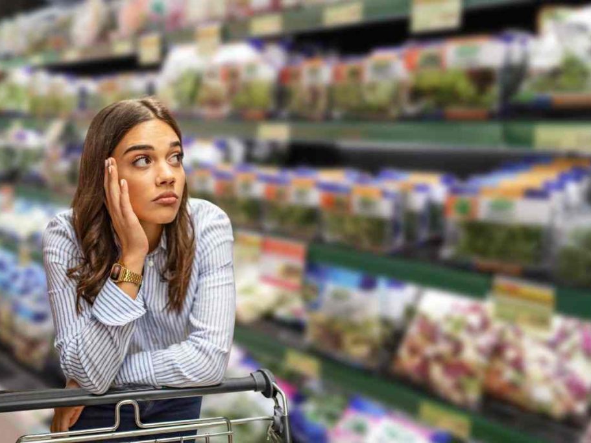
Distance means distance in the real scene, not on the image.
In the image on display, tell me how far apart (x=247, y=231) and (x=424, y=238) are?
0.61 metres

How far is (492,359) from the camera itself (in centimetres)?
166

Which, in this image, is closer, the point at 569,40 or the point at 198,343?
the point at 198,343

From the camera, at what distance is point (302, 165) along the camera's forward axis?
2.56 meters

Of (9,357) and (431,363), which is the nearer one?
(431,363)

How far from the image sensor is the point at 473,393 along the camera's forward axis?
5.27 feet

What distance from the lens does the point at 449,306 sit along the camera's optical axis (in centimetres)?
178

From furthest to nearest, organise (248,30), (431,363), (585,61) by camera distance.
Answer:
(248,30), (431,363), (585,61)

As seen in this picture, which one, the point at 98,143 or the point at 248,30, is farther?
the point at 248,30

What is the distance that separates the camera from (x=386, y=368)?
1807mm

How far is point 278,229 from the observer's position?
2.07 metres

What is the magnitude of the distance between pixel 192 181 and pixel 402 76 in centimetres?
93

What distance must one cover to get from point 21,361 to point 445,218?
1889 mm

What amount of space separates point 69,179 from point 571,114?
2219 millimetres

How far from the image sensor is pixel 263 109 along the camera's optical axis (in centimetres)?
211

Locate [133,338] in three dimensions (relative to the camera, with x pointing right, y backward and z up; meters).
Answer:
(-0.13, -0.52, -0.09)

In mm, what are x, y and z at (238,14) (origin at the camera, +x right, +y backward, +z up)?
(-192, -2177, 696)

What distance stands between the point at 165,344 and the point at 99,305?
83 millimetres

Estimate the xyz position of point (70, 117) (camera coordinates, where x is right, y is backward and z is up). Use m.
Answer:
(-1.06, -3.04, 0.49)

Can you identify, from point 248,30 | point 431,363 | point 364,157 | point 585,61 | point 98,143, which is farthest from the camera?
point 364,157

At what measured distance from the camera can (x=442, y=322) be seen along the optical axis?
5.76ft

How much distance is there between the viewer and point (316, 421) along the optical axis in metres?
2.09

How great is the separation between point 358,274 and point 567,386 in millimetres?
674
